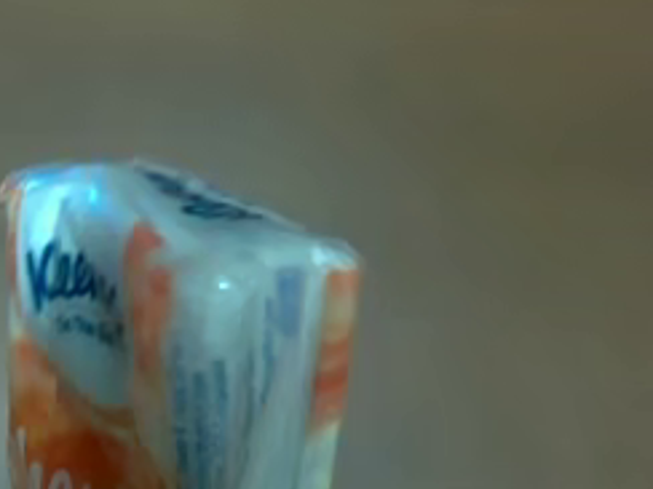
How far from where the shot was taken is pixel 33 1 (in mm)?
417

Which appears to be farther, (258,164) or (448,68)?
(448,68)

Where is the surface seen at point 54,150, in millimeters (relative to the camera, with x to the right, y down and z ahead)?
(-129, -44, 398)

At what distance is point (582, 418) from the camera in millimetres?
423

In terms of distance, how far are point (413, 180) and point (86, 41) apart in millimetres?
175

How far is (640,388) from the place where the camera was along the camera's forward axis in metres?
0.43

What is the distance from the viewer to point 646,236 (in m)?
0.46

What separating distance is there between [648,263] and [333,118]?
172mm

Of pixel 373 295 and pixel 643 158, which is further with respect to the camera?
pixel 643 158

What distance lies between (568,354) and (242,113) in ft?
0.64

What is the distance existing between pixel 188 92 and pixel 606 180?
21.6 centimetres

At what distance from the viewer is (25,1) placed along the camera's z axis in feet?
1.36

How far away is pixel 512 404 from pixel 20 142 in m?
0.26

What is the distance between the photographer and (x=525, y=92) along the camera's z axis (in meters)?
0.47

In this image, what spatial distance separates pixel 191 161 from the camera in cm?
41.3

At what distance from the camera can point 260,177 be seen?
41.8 centimetres

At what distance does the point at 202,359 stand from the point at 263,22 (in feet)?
1.25

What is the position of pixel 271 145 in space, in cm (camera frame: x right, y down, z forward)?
(-2.8, -4.8, 42.5)

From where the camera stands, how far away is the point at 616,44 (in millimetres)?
488

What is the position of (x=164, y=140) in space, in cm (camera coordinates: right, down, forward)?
(-7.9, -5.0, 41.3)
